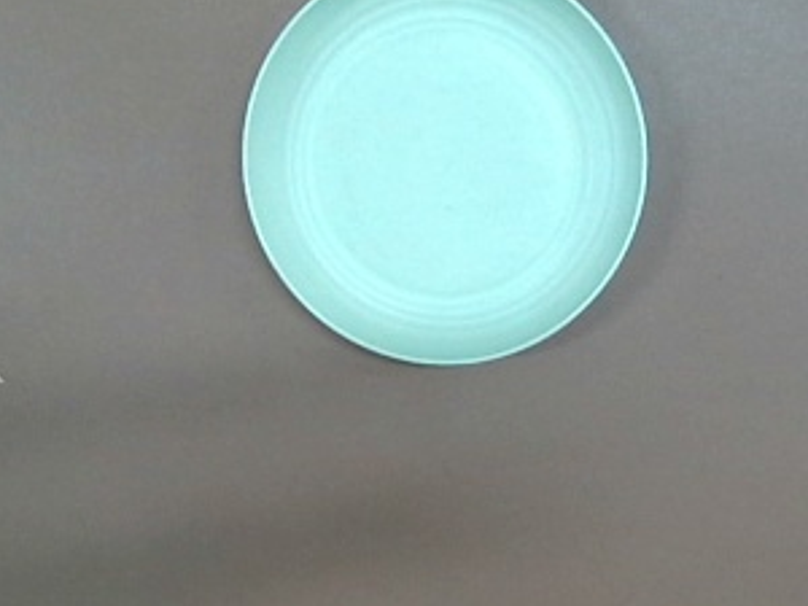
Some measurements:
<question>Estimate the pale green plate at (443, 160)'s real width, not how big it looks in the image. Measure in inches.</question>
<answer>9.0 inches</answer>
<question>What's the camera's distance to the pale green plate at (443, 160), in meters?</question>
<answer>0.597 meters</answer>
